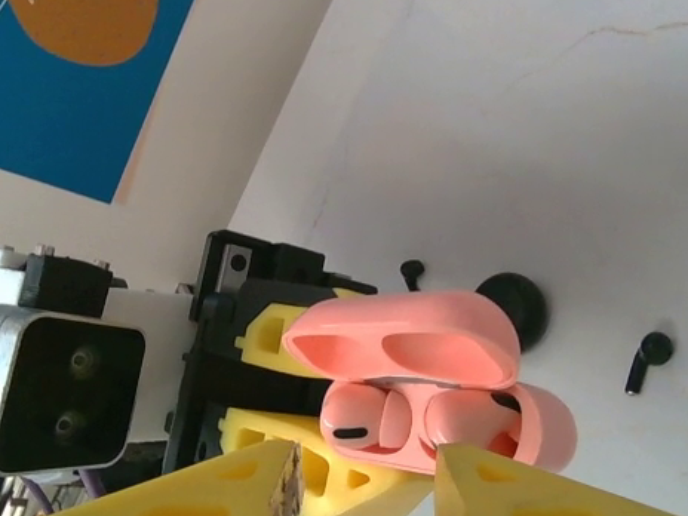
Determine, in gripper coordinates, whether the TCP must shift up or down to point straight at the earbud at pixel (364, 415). down
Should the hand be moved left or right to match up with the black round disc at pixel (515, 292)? right
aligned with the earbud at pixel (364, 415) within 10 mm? nope
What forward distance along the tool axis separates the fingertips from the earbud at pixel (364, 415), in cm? about 4.1 cm
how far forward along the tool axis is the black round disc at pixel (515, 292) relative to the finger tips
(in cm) about 21.1 cm
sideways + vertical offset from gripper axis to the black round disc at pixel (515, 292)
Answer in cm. right by 8.3 cm / down by 8.8 cm
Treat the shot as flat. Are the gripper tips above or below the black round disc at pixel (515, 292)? below
